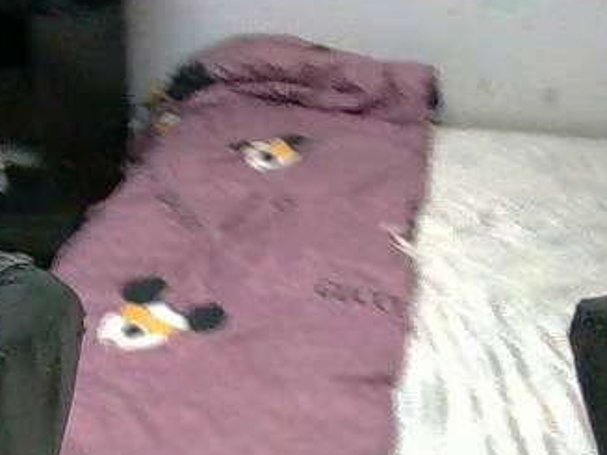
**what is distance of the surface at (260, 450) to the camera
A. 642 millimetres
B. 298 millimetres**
A

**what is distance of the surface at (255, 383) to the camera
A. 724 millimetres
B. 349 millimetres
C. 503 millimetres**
A

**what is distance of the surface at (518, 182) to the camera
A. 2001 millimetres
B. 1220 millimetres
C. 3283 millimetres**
B

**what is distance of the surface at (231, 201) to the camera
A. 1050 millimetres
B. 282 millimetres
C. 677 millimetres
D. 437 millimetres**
A

